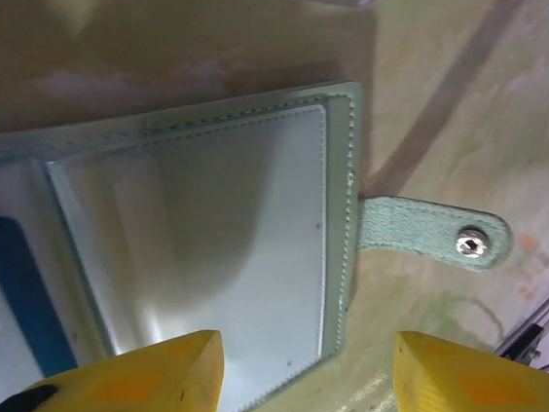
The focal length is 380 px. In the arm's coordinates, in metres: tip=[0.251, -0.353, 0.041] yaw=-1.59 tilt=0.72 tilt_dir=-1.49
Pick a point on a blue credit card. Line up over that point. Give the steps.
Blue credit card: pixel (25, 304)
Spot straight below the gripper: (265, 291)
Gap right in the picture ≈ -0.051 m
Gap up in the picture ≈ 0.024 m (as if seen from straight overhead; perspective puts the point's pixel below the landing spot)
Picture right, in the arm's axes = (cos(yaw), sin(yaw)) = (cos(-1.59), sin(-1.59)) = (-0.019, -1.000)
Picture up, in the arm's axes = (-sin(yaw), cos(yaw)) = (1.000, -0.019)
Move = gap right × picture right + gap up × picture up = -0.051 × (-0.019, -1.000) + 0.024 × (1.000, -0.019) = (0.025, 0.051) m
Target = tip + move = (0.251, -0.353) + (0.025, 0.051) = (0.276, -0.302) m
Distance to move = √(0.025² + 0.051²) = 0.057 m
Lined up already (within 0.02 m)? 0.057 ≥ 0.02, so no
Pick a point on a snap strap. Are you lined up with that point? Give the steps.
Snap strap: pixel (449, 236)
Spot straight below the gripper: (265, 291)
Gap right in the picture ≈ 0.060 m
Gap up in the picture ≈ 0.005 m
Picture right, in the arm's axes = (cos(yaw), sin(yaw)) = (cos(-1.59), sin(-1.59)) = (-0.019, -1.000)
Picture up, in the arm's axes = (-sin(yaw), cos(yaw)) = (1.000, -0.019)
Move = gap right × picture right + gap up × picture up = 0.060 × (-0.019, -1.000) + 0.005 × (1.000, -0.019) = (0.004, -0.060) m
Target = tip + move = (0.251, -0.353) + (0.004, -0.060) = (0.255, -0.413) m
Distance to move = √(0.004² + (-0.060)²) = 0.060 m
Lined up (within 0.02 m)? 0.060 ≥ 0.02, so no
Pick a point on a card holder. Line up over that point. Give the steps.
Card holder: pixel (235, 236)
Spot straight below the gripper: (265, 291)
Gap right in the picture ≈ -0.008 m
Gap up in the picture ≈ 0.021 m
Picture right, in the arm's axes = (cos(yaw), sin(yaw)) = (cos(-1.59), sin(-1.59)) = (-0.019, -1.000)
Picture up, in the arm's axes = (-sin(yaw), cos(yaw)) = (1.000, -0.019)
Move = gap right × picture right + gap up × picture up = -0.008 × (-0.019, -1.000) + 0.021 × (1.000, -0.019) = (0.021, 0.008) m
Target = tip + move = (0.251, -0.353) + (0.021, 0.008) = (0.272, -0.345) m
Distance to move = √(0.021² + 0.008²) = 0.022 m
Lined up already (within 0.02 m)? 0.022 ≥ 0.02, so no
